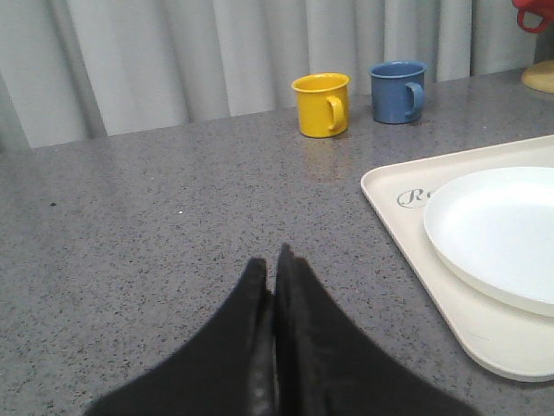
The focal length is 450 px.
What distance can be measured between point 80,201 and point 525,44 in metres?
0.709

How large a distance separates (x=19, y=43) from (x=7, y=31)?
20 mm

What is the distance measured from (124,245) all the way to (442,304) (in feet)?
0.956

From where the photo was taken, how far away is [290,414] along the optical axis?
81 millimetres

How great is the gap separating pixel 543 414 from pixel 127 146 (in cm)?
59.7

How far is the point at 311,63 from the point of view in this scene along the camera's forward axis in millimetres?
699

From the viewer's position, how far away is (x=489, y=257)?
354 millimetres

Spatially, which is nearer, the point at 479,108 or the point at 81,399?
the point at 81,399

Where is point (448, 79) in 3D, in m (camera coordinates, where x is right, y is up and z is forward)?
(0.284, 0.213, 0.744)

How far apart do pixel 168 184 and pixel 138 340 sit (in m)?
0.248

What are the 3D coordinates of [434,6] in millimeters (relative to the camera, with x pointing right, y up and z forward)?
(244, 312, 696)

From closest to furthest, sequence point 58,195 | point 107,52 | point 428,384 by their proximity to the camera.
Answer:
point 428,384
point 58,195
point 107,52

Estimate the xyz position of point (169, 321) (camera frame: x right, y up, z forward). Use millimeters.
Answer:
(-80, -84, 345)

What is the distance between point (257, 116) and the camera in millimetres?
720

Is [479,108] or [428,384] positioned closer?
[428,384]

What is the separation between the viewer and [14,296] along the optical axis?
1.302 feet

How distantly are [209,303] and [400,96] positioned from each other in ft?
1.256

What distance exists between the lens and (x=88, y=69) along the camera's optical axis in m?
0.673

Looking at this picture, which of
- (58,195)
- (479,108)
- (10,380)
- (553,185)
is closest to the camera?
(10,380)

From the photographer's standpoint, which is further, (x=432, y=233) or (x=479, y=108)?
(x=479, y=108)

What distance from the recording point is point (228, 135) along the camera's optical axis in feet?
2.163

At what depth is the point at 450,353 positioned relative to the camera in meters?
0.287

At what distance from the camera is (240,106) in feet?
2.374
